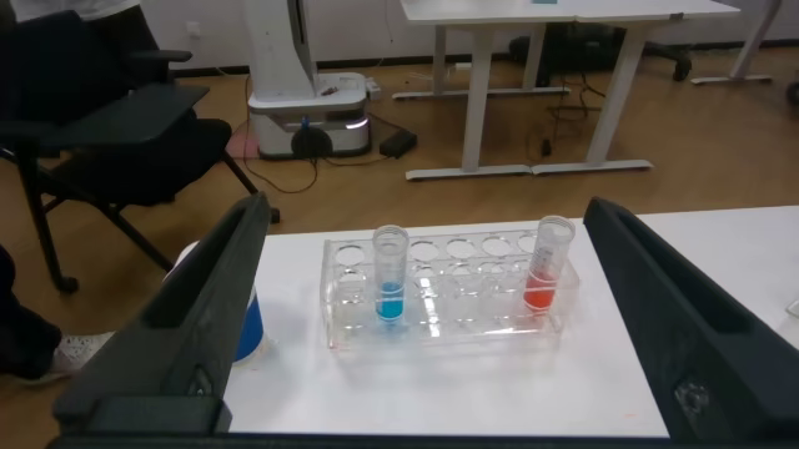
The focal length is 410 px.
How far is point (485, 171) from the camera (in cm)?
188.9
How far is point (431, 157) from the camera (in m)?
2.04
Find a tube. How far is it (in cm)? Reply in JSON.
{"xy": [390, 275], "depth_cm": 35.3}
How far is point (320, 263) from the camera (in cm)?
49.1
